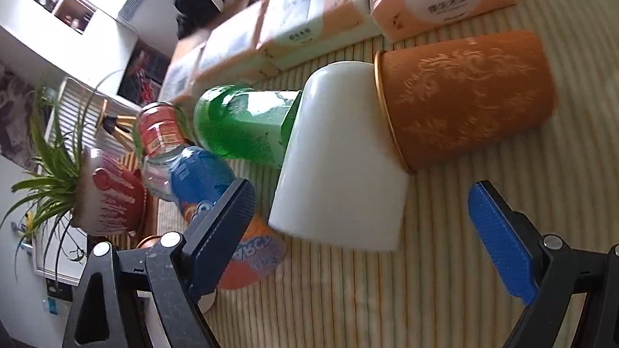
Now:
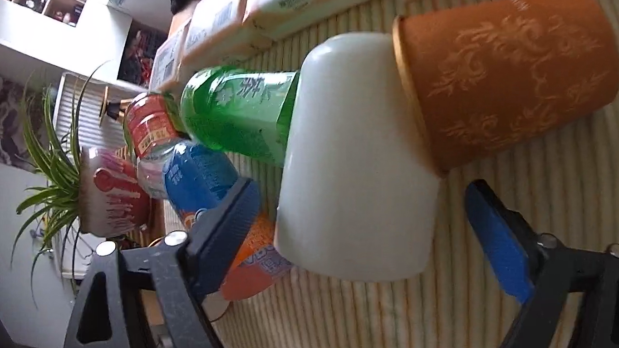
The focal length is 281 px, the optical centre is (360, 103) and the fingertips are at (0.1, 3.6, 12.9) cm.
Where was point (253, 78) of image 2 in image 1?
[263, 94]
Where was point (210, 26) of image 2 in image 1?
[225, 50]
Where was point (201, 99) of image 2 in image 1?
[215, 108]
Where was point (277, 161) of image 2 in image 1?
[276, 162]
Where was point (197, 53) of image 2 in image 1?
[211, 73]
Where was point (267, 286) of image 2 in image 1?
[254, 283]
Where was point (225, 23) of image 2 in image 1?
[240, 49]
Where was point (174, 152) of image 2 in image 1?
[181, 155]
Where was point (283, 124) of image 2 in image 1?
[286, 129]
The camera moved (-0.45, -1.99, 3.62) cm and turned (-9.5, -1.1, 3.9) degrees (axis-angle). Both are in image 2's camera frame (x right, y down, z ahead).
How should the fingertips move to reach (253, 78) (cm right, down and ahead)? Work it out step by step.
In image 1: (263, 94)
Lens distortion: too large to triangulate
Estimated depth ≈ 15.9 cm
Right of the camera ≈ -6.4 cm
Down from the camera ≈ -1.5 cm
Offset = (right, down, depth) − fingertips = (-6.4, -1.5, 15.9) − (0.1, 3.6, 12.9) = (-6.5, -5.1, 3.0) cm
Would the fingertips close on that exact spot? no
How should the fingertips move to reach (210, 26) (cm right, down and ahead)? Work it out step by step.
In image 1: (225, 50)
Lens distortion: too large to triangulate
Estimated depth ≈ 23.3 cm
Right of the camera ≈ -14.4 cm
Down from the camera ≈ -7.4 cm
Offset = (right, down, depth) − fingertips = (-14.4, -7.4, 23.3) − (0.1, 3.6, 12.9) = (-14.5, -11.0, 10.4) cm
Would the fingertips close on that exact spot? no
